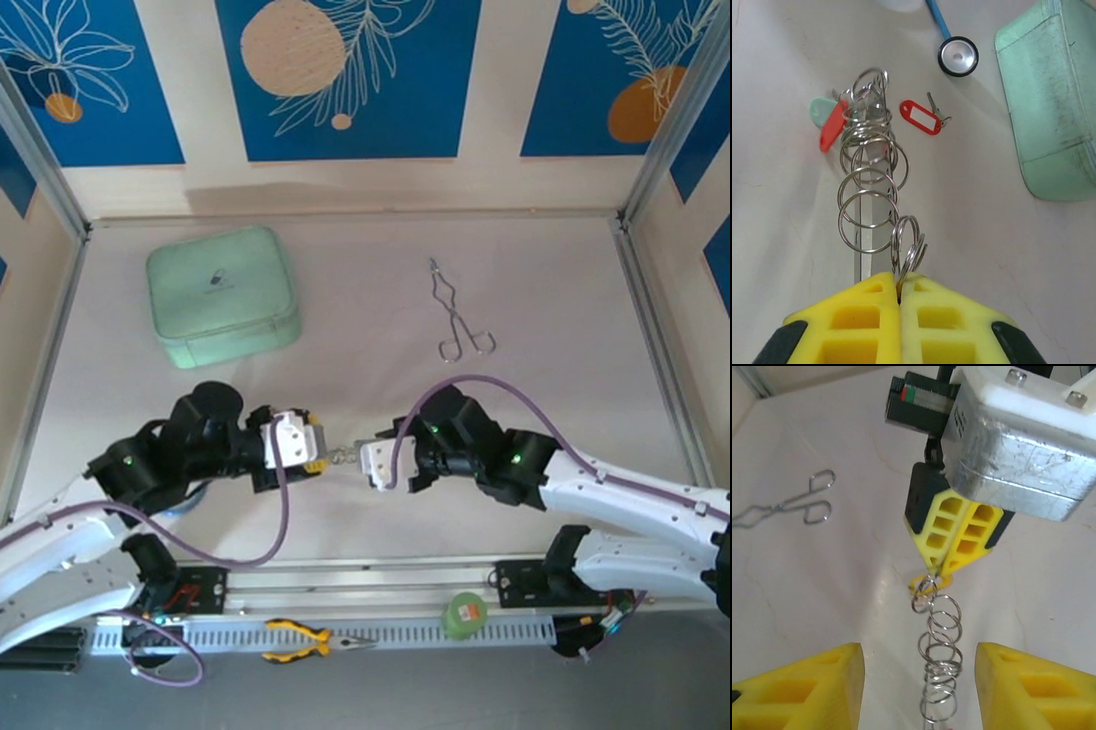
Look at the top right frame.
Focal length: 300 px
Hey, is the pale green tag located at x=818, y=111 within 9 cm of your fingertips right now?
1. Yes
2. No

2

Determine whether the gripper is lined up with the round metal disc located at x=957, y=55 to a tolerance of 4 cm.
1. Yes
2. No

2

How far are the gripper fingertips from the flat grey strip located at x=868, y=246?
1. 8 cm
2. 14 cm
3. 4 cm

2

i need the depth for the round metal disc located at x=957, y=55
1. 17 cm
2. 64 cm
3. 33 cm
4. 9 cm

3

